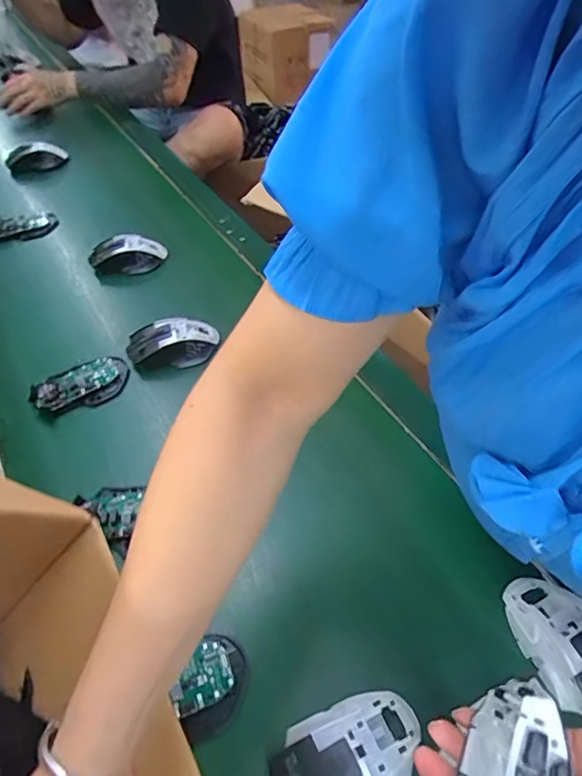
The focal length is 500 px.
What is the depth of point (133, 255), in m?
0.786
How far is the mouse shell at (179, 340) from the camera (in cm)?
65.3
